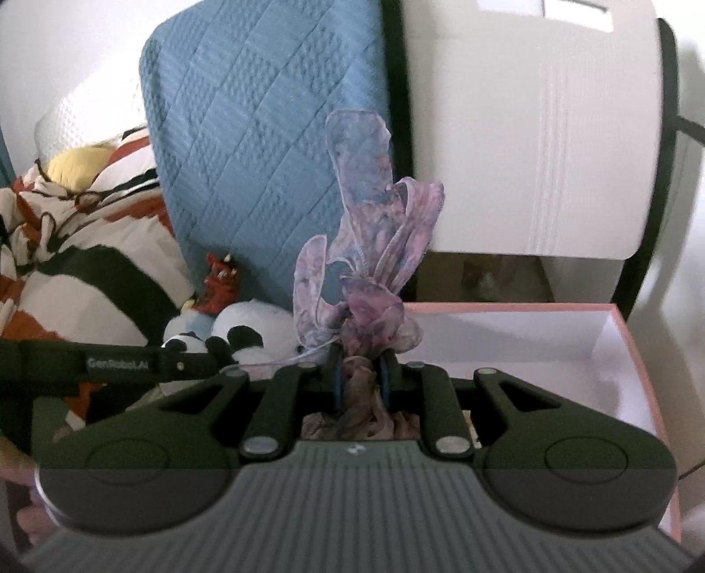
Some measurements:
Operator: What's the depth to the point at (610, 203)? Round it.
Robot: about 26 cm
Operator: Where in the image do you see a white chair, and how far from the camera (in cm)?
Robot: (529, 154), 26 cm
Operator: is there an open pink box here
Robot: yes
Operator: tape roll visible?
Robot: no
